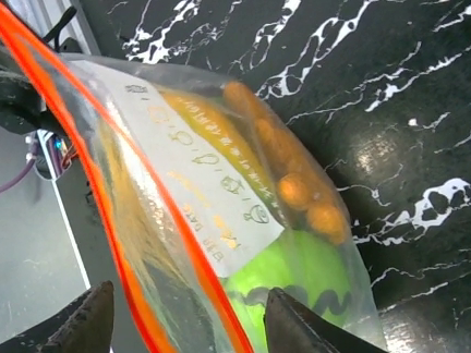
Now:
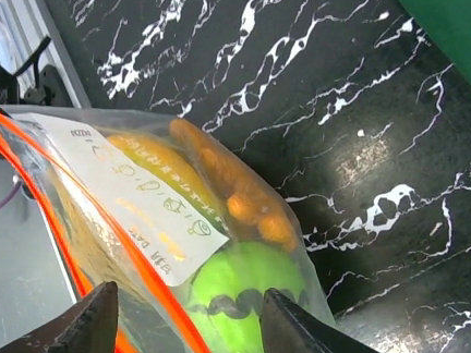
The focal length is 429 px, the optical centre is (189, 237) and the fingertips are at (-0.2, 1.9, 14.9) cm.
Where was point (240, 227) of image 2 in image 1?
[291, 213]
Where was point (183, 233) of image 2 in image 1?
[239, 218]
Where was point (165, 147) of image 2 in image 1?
[222, 115]
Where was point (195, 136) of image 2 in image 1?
[252, 104]
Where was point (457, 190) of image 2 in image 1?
out of view
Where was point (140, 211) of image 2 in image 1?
[195, 189]
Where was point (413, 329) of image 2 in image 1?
[461, 331]
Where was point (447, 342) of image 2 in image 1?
out of view
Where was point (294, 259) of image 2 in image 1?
[343, 253]
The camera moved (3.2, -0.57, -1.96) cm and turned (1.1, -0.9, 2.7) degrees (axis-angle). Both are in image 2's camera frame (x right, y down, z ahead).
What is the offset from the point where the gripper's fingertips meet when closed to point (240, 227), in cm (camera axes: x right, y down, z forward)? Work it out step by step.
Same point in image 1: (291, 213)
Lens distortion: small
Corrected for the turn = (291, 213) rotated by (-1.1, 0.9, -2.7) degrees = (297, 216)
Shift in x = 297 - 240 = 57 px
Pixels from centre = 297 - 189 = 108 px
Depth = (focal length · move right - pixels from centre · move ahead) / shift = (429 · 3.2 - 108 · (-1.96)) / 57 = (1372.8 - (-211.68)) / 57 = 1584.48 / 57 = 27.8 cm
Right of the camera = (x - centre x) · depth / focal length = (240 - 189) · 27.8 / 429 = 3.3 cm
Down from the camera = (y - centre y) · depth / focal length = (227 - 237) · 27.8 / 429 = -0.6 cm
From the fingertips = (right, down, depth) - fingertips = (3.3, -0.6, 27.8) - (-0.2, 1.9, 14.9) = (3.5, -2.5, 12.9) cm
Would closing now pinch that exact spot? no
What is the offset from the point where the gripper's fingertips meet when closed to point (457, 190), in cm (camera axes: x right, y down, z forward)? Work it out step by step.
Same point in image 1: out of view, so can't triangulate
Estimated depth ≈ 29.2 cm
Right of the camera ≈ 18.5 cm
Down from the camera ≈ -3.3 cm
From the fingertips = (right, down, depth) - fingertips = (18.5, -3.3, 29.2) - (-0.2, 1.9, 14.9) = (18.7, -5.2, 14.3) cm
Would closing now pinch that exact spot? no
